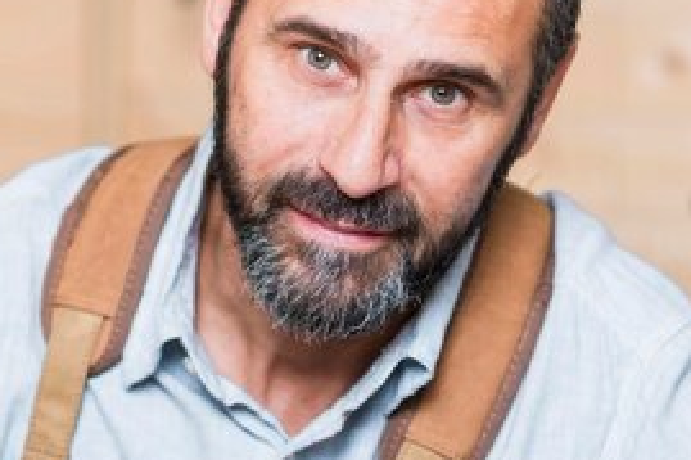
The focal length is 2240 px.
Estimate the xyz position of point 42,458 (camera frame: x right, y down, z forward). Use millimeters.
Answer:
(-206, 156, 1516)

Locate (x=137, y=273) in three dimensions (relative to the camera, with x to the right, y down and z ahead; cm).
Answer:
(-15, 3, 158)

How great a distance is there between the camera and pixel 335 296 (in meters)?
1.49

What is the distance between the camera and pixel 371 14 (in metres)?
1.44

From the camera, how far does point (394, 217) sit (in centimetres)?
148

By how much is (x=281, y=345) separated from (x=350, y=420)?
8cm

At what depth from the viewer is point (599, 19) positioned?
2866mm

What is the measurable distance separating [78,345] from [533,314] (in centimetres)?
32

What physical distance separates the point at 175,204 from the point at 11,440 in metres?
0.21

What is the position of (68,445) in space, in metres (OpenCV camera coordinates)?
(-0.19, 0.15, 1.52)

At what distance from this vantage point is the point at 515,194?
5.53ft

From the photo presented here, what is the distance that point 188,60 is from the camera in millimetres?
2942

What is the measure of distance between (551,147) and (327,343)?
1.36 m

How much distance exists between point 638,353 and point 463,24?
0.28m

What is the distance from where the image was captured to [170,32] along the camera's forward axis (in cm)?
295

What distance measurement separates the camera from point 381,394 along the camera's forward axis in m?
1.57

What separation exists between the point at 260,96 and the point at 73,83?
1.50m

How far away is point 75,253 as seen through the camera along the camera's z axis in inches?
62.5
